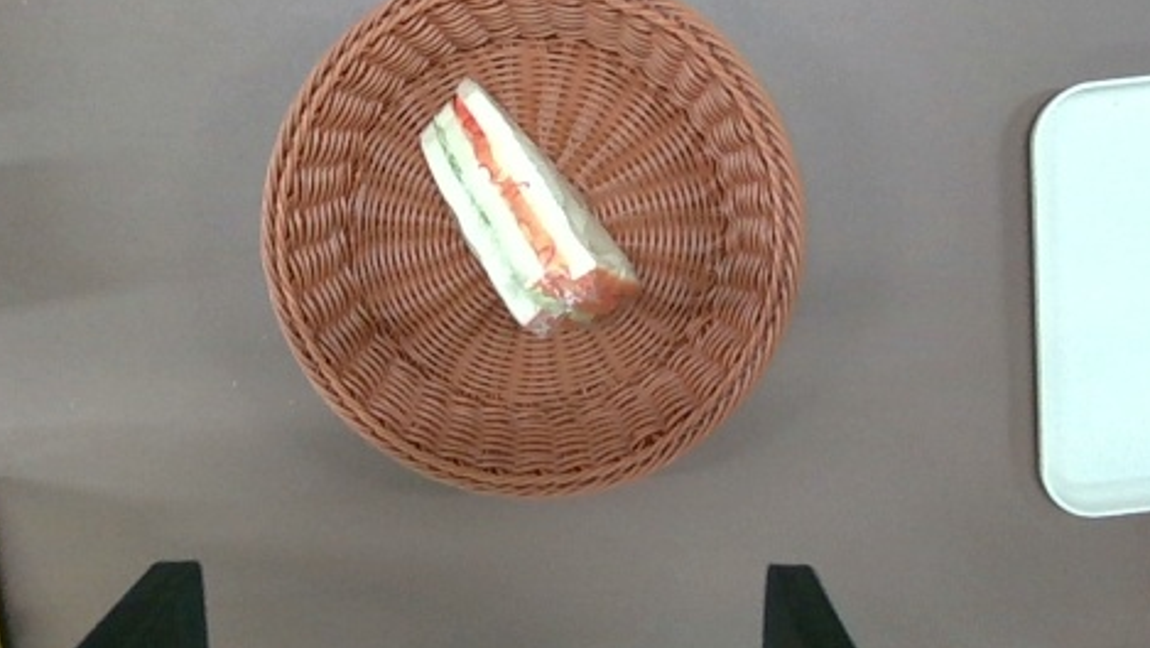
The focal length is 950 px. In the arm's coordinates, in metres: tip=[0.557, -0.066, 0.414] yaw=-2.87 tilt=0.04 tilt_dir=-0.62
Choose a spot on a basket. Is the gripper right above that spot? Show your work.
Basket: pixel (624, 87)
Where the gripper would land: (548, 302)
Offset right in the image: about 0.040 m
Offset up in the image: about 0.104 m
Image right, in the arm's axes = (cos(yaw), sin(yaw)) = (cos(-2.87), sin(-2.87)) = (-0.963, -0.268)
Image up, in the arm's axes = (-sin(yaw), cos(yaw)) = (0.268, -0.963)
Move = offset right * image right + offset up * image up = 0.040 * (-0.963, -0.268) + 0.104 * (0.268, -0.963) = (-0.011, -0.111) m
New position = tip + move = (0.557, -0.066) + (-0.011, -0.111) = (0.546, -0.177) m
Length of the move = sqrt((-0.011)^2 + (-0.111)^2) = 0.112 m
Lined up (within 0.02 m)? 0.112 >= 0.02, so no
